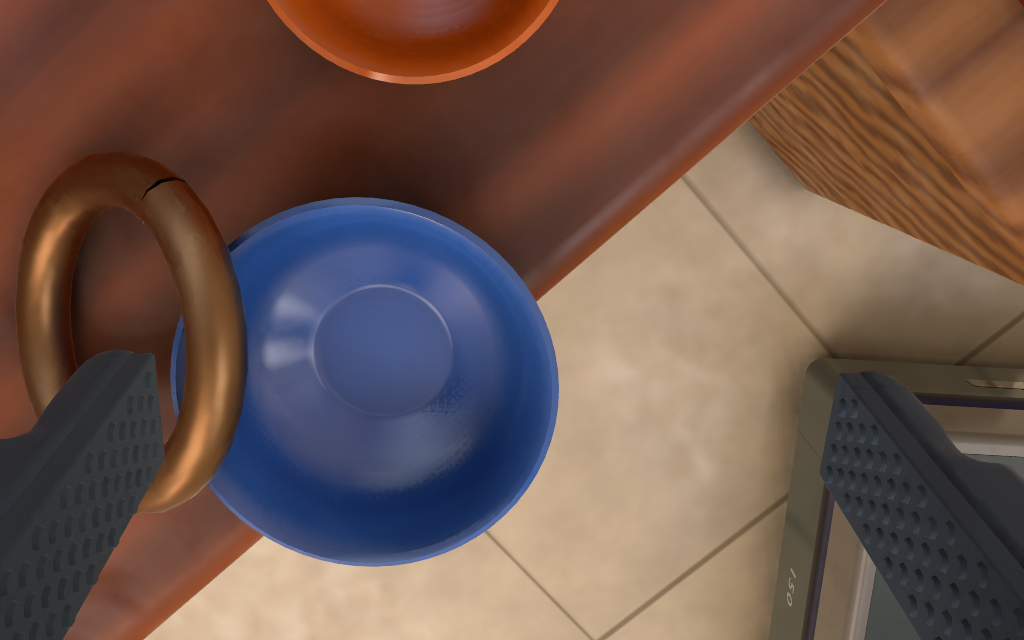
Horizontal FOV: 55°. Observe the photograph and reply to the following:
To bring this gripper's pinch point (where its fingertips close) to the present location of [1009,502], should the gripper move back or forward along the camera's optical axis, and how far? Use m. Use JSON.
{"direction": "back", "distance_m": 0.038}

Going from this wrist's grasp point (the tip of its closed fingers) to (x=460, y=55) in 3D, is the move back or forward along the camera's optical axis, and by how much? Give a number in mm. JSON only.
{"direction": "forward", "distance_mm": 104}

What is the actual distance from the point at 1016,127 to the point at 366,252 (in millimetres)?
359

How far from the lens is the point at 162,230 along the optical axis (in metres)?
0.26

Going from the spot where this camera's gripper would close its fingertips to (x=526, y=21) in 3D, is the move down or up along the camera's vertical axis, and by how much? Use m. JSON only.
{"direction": "up", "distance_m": 0.094}

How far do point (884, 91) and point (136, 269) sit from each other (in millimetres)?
429

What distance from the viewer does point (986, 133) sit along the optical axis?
19.26 inches

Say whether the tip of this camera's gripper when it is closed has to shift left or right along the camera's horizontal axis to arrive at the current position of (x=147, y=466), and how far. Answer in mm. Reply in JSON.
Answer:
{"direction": "left", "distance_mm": 55}

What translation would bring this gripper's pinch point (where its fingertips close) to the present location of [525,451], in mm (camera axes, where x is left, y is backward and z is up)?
(-6, -124, -23)

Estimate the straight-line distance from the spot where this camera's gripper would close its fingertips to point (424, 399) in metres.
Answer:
0.16

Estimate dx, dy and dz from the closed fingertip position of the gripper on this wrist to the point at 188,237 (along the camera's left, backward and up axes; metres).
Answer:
(0.082, -0.090, 0.037)

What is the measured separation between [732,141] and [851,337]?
26.8 cm

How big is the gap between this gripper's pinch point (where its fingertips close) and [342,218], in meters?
0.13

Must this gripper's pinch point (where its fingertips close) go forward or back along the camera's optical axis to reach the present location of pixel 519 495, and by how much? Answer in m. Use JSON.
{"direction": "forward", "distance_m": 0.122}

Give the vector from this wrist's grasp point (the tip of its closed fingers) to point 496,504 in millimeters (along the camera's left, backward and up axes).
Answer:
(3, -124, -38)

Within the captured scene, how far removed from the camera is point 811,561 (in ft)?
3.42

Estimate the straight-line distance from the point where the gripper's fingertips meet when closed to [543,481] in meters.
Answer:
1.03

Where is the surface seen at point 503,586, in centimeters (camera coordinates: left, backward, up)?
(1.0, -121.1, -32.9)

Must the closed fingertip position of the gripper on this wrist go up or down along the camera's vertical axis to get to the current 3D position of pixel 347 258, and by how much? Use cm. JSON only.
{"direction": "up", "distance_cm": 3.5}

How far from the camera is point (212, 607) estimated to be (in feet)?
4.01
